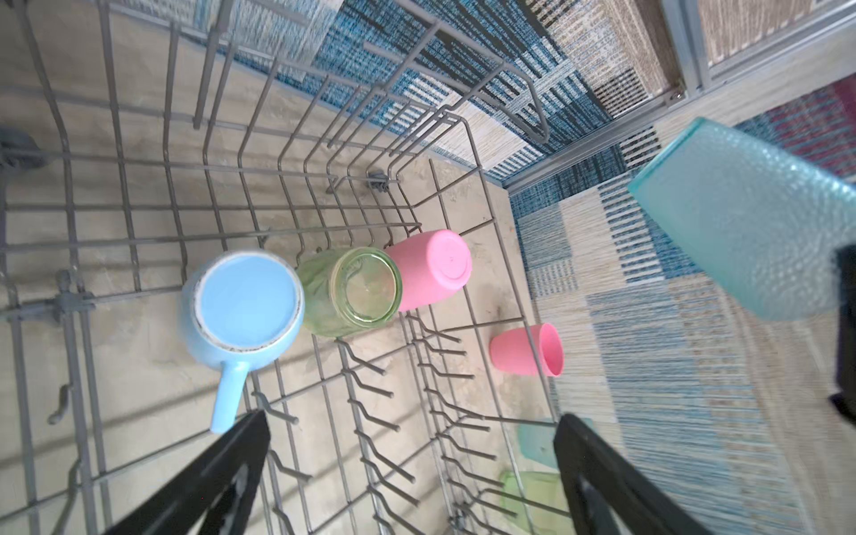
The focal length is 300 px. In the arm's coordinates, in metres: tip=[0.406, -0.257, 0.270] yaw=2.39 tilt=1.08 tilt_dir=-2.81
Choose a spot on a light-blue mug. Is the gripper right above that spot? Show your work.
Light-blue mug: at (242, 296)
Where the gripper would land: (222, 417)
Offset right in the image ≈ -0.033 m (as if seen from straight overhead; perspective puts the point's pixel right of the landing spot)
Offset up in the image ≈ 0.063 m
Image right, in the arm's axes = (cos(yaw), sin(yaw)) = (cos(2.39), sin(2.39)) = (-0.731, 0.683)
Image up, in the arm's axes = (-sin(yaw), cos(yaw)) = (-0.683, -0.731)
Move = offset right × image right + offset up × image up = -0.033 × (-0.731, 0.683) + 0.063 × (-0.683, -0.731) = (-0.019, -0.069) m
Goal = tip + move = (0.406, -0.257) + (-0.019, -0.069) = (0.387, -0.326) m
Distance to move = √((-0.019)² + (-0.069)²) = 0.072 m
Lined up (within 0.02 m)? 0.072 ≥ 0.02, so no
